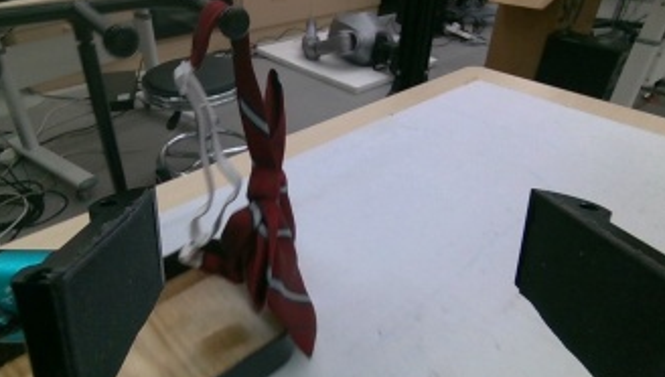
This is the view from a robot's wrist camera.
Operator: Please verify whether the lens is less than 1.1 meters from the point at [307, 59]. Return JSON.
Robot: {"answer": false}
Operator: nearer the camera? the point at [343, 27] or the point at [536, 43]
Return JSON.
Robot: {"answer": "point at [536, 43]"}
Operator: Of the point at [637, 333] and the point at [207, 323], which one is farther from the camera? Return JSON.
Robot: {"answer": "point at [207, 323]"}
